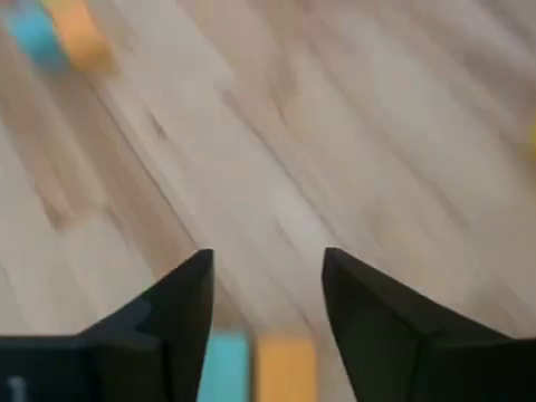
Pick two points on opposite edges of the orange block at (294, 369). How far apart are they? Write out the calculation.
Actual span ~ 3.4 cm
Edges: (256, 369), (316, 369)
Span in the image = 316 - 256 = 60 px
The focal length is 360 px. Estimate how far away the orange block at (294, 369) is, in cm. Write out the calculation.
Depth = focal length * actual span / span in the image = 360 * 3.4 / 60 = 20.4 cm
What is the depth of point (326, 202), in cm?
23.4
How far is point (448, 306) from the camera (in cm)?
21.0
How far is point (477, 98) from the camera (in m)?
0.243
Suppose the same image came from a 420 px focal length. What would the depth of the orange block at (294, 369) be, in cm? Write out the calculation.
Depth = focal length * actual span / span in the image = 420 * 3.4 / 60 = 23.8 cm
